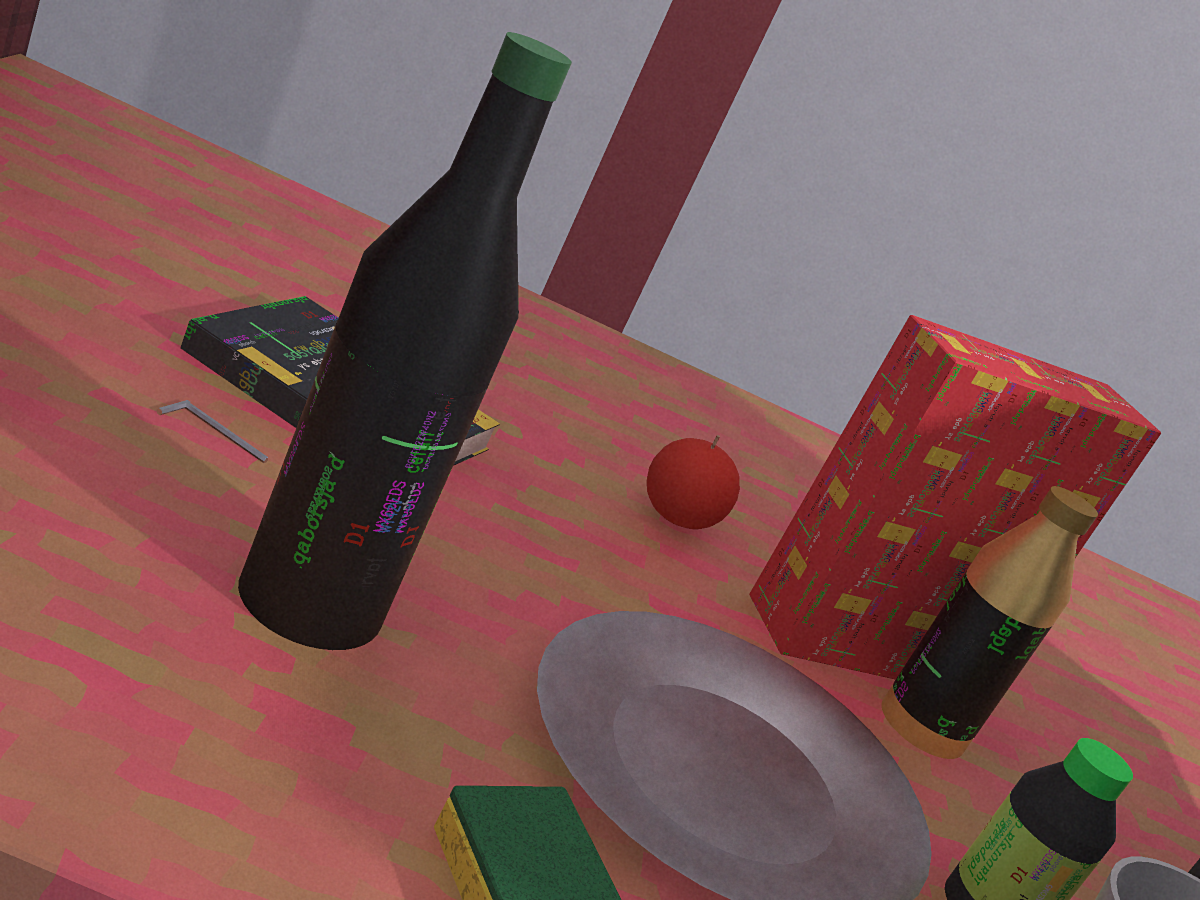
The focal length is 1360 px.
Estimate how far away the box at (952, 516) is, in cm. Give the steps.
Real size ≈ 22.6 cm
Opposite edges: (863, 672), (1042, 361)
Size in the image = √((1042 − 863)² + (672 − 361)²) = 359 px
Depth = focal length × real size ÷ size in the image = 1360 × 22.6 ÷ 359 = 85.6 cm
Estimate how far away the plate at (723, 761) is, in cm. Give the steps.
Real size ≈ 22.4 cm
Opposite edges: (544, 651), (923, 884)
Size in the image = √((923 − 544)² + (884 − 651)²) = 445 px
Depth = focal length × real size ÷ size in the image = 1360 × 22.4 ÷ 445 = 68.5 cm
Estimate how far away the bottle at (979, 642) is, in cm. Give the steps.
Real size ≈ 18.0 cm
Opposite edges: (912, 744), (1077, 496)
Size in the image = √((1077 − 912)² + (744 − 496)²) = 298 px
Depth = focal length × real size ÷ size in the image = 1360 × 18.0 ÷ 298 = 82.1 cm
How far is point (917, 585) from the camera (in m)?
0.851
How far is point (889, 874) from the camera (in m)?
0.682
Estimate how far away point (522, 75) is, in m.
0.567
